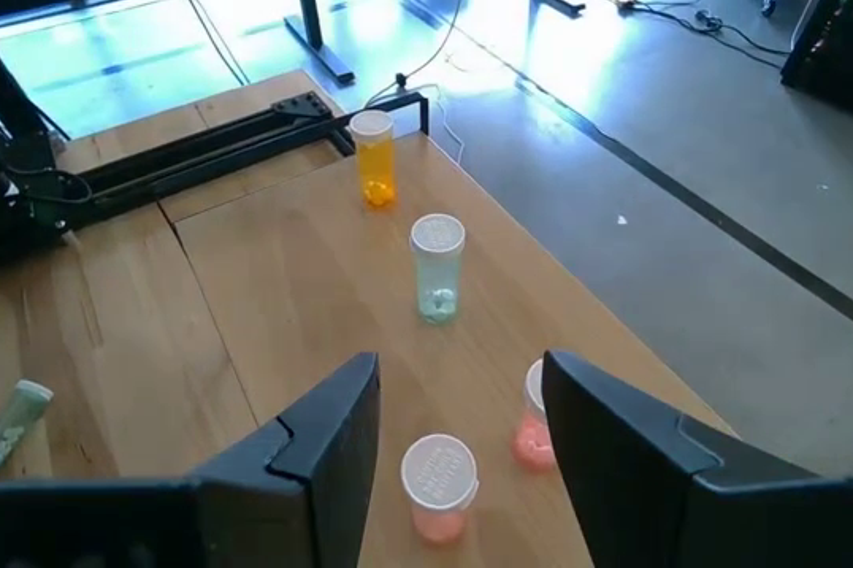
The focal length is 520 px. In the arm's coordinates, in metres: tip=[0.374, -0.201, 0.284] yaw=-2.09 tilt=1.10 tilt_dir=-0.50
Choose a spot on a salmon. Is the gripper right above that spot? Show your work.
Salmon: at (438, 479)
Spot straight below the gripper: (461, 506)
Gap right in the image ≈ -0.008 m
Gap up in the image ≈ 0.009 m
Image right, in the arm's axes = (cos(yaw), sin(yaw)) = (cos(-2.09), sin(-2.09)) = (-0.496, -0.868)
Image up, in the arm's axes = (-sin(yaw), cos(yaw)) = (0.868, -0.496)
Move = gap right * image right + gap up * image up = -0.008 * (-0.496, -0.868) + 0.009 * (0.868, -0.496) = (0.012, 0.002) m
Goal = tip + move = (0.374, -0.201) + (0.012, 0.002) = (0.386, -0.199) m
Distance to move = sqrt(0.012^2 + 0.002^2) = 0.012 m
Lined up (within 0.02 m)? 0.012 < 0.02, so yes
